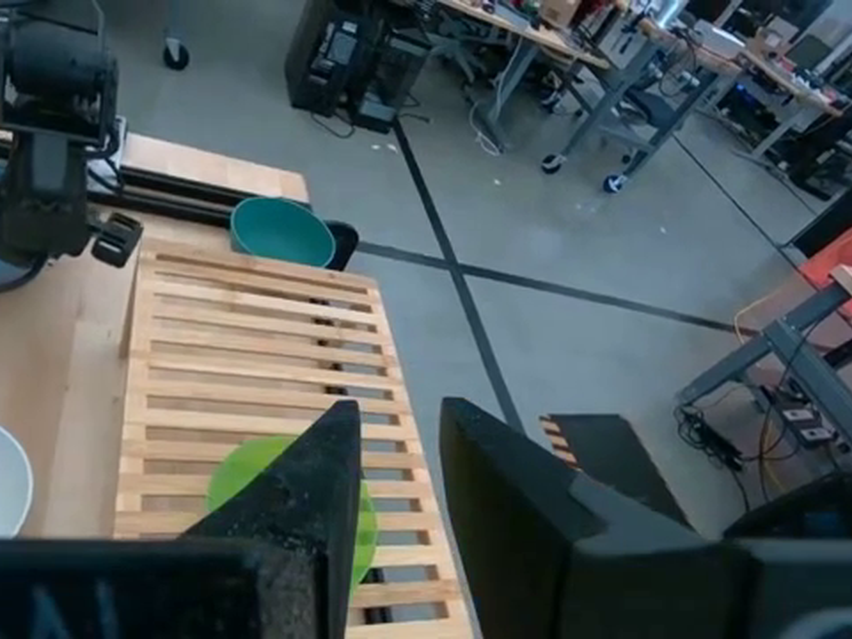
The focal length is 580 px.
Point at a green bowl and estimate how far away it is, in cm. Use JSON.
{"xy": [277, 229], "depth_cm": 85.5}
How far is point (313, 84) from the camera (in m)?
3.033
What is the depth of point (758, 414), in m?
2.554
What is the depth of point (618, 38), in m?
3.310
